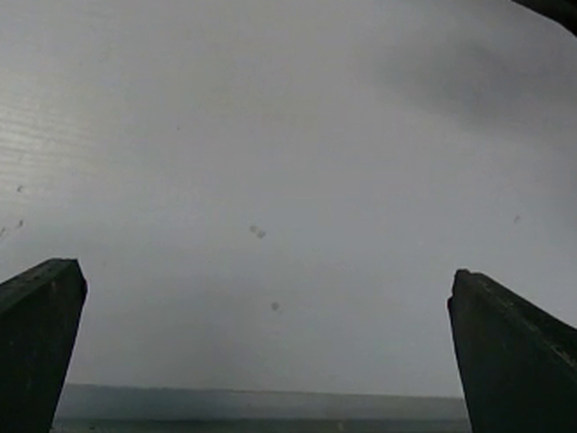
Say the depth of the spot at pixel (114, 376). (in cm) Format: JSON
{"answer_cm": 33.4}
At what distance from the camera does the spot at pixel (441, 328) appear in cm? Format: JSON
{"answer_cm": 39.8}
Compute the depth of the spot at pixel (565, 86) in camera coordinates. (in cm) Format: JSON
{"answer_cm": 42.5}
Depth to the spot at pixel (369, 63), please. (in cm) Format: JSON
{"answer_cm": 37.7}
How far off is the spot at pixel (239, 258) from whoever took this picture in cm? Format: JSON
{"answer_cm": 35.4}
